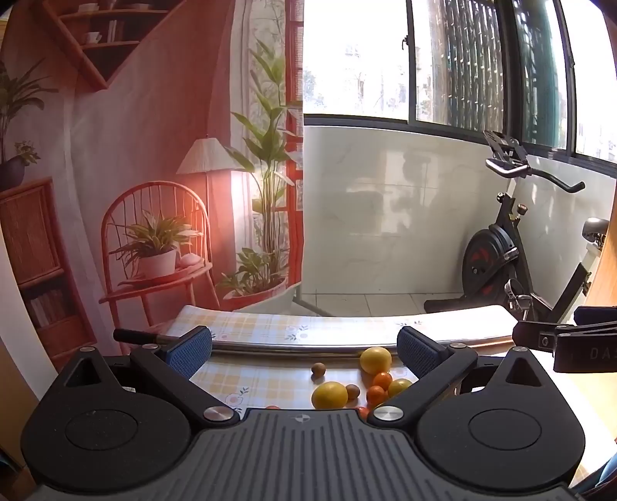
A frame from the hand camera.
which one is more distant the checked tablecloth near (x=247, y=380) or the spot at (x=216, y=189) the spot at (x=216, y=189)
Range to the fruits near (x=376, y=395), in millimetres? A rough figure will do. 437 mm
Distance from camera to the spot at (x=375, y=52) minus distance to the spot at (x=219, y=442): what is it, in millimetres? A rough figure will do. 1255 mm
How far off is the checked tablecloth near (x=247, y=380) from the spot at (x=406, y=224), in millimetres? A rough figure will do. 1364 mm
What distance is the spot at (x=406, y=224) from the camera at, in millimetres? A rough figure will do. 1592 mm
What's the length of the vector from the spot at (x=375, y=52) to the fruits near (x=376, y=395), in millimetres? A rough figure will do. 1692 mm
Estimate depth: the spot at (x=472, y=42). Give it in millimetres. A rough figure will do. 1252 mm
Please tell me whether the spot at (x=157, y=63) or the spot at (x=395, y=93) is farther from the camera. the spot at (x=395, y=93)
